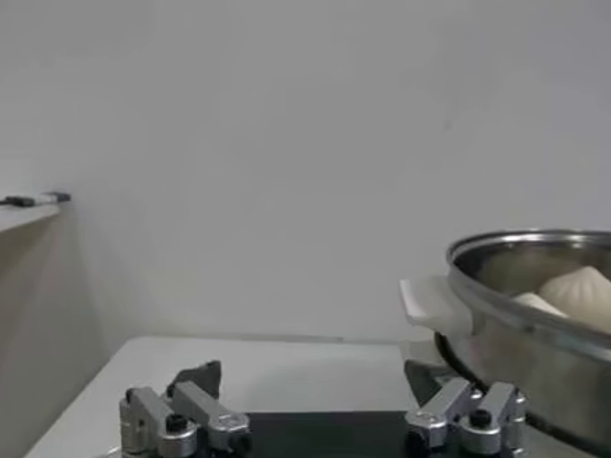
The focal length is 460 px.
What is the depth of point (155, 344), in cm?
70.2
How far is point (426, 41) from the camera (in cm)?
58.3
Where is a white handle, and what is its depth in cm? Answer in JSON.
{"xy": [435, 310], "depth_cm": 32.9}
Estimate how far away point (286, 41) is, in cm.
59.9
